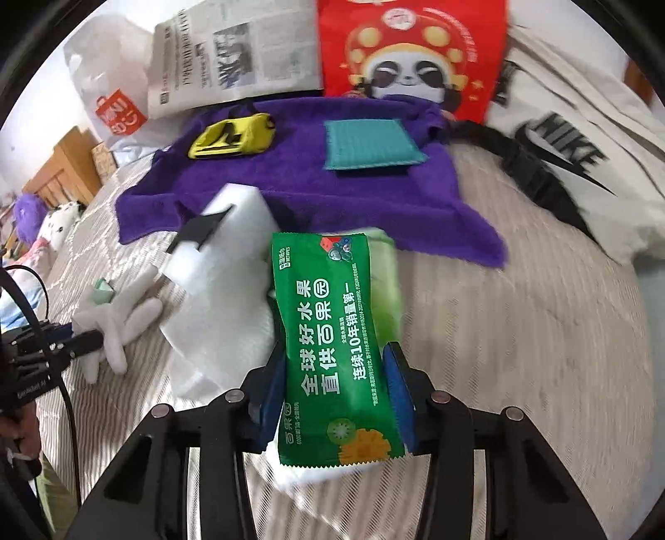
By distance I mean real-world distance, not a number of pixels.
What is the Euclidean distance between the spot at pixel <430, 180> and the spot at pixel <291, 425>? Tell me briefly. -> approx 19.5 cm
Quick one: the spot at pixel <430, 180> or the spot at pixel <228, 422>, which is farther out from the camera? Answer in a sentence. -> The spot at pixel <430, 180> lies farther out.
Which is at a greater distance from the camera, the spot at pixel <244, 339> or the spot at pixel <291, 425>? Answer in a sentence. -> My answer is the spot at pixel <244, 339>.
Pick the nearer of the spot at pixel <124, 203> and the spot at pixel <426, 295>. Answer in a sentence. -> The spot at pixel <426, 295> is closer.
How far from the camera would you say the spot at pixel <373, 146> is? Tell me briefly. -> 22.0 cm.
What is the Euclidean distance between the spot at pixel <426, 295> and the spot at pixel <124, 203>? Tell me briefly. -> Straight line: 31.4 cm.
